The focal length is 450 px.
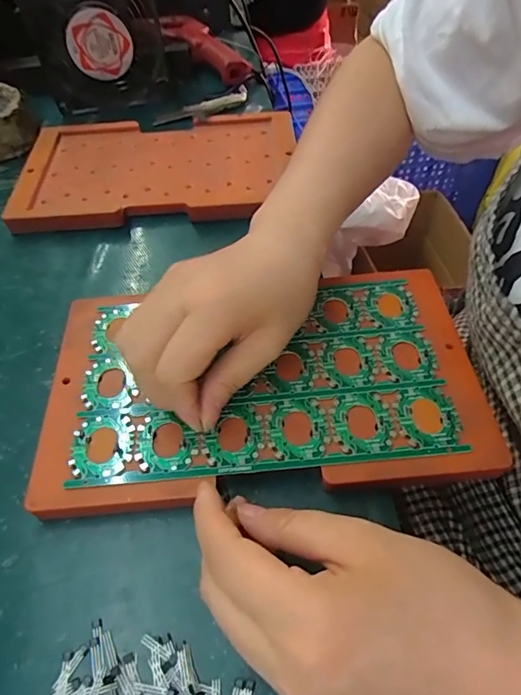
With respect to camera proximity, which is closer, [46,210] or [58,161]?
[46,210]

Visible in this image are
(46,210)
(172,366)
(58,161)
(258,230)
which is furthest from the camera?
(58,161)

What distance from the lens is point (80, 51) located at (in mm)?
433

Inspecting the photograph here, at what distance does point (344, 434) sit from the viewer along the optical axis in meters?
0.236

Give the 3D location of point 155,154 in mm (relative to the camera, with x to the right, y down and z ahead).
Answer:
(-95, -174, 411)

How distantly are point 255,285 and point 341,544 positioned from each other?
0.117 meters

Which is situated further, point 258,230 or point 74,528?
point 258,230

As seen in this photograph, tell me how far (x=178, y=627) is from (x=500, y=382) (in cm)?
18.4

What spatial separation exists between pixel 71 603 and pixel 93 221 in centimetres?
27.0

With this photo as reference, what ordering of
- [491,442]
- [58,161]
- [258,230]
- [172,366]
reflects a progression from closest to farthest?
1. [172,366]
2. [491,442]
3. [258,230]
4. [58,161]

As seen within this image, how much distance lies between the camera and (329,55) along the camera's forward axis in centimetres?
127.5

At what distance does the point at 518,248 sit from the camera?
0.209 m

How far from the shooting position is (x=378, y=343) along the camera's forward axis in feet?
0.886

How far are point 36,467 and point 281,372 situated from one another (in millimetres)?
138

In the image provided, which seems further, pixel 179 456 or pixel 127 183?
pixel 127 183

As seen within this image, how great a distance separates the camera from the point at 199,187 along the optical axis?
37.9 centimetres

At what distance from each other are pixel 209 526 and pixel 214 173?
1.009 feet

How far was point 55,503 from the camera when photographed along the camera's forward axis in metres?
0.222

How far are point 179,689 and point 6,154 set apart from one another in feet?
1.487

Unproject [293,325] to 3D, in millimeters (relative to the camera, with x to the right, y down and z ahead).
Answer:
(18, -12, 241)

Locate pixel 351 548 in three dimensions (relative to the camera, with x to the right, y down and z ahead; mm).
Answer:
(34, 75, 171)

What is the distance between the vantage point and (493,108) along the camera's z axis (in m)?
0.272

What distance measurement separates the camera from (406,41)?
0.298m
